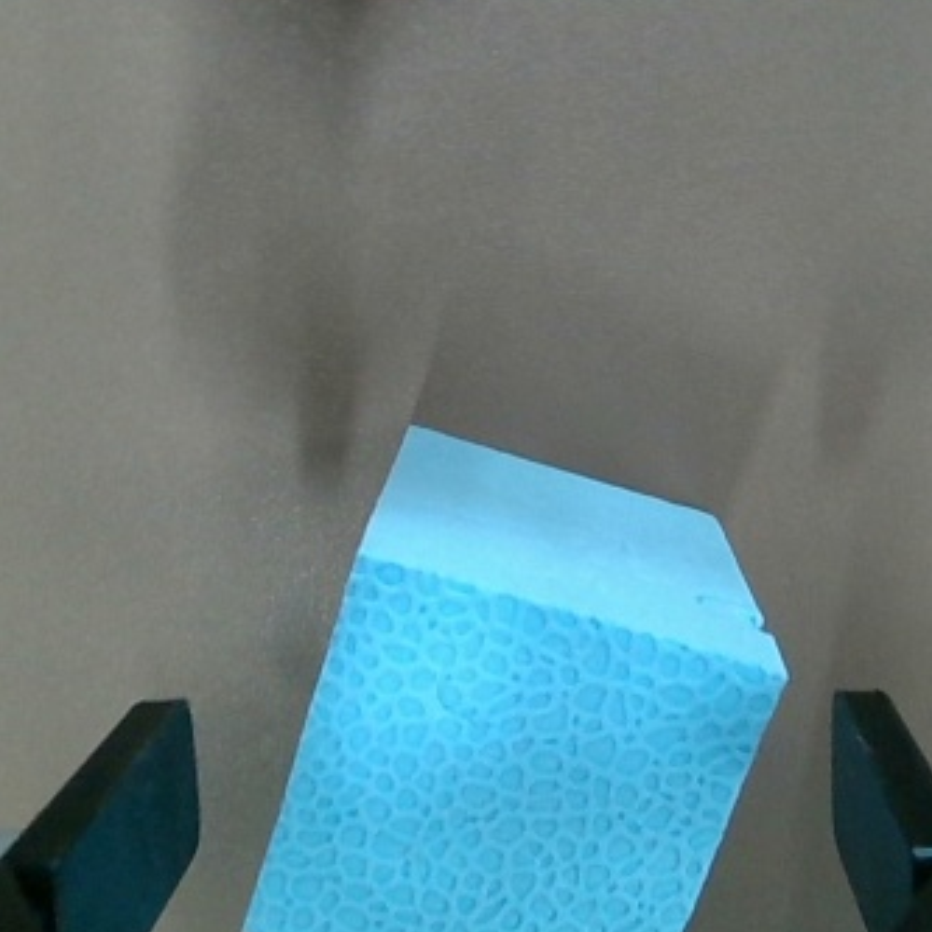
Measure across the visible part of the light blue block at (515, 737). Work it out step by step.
Actual size ≈ 5.7 cm
Edges: (322, 679), (734, 803)
Size in pixels = √((734 - 322)² + (803 - 679)²) = 430 px
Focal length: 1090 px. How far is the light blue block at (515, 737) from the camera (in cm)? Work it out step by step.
Depth = focal length · actual size / size in pixels = 1090 · 5.7 / 430 = 14.4 cm
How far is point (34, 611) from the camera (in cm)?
20.2
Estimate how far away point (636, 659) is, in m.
0.139
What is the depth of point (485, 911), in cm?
14.5
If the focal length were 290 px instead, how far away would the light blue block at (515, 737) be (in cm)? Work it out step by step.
Depth = focal length · actual size / size in pixels = 290 · 5.7 / 430 = 3.8 cm
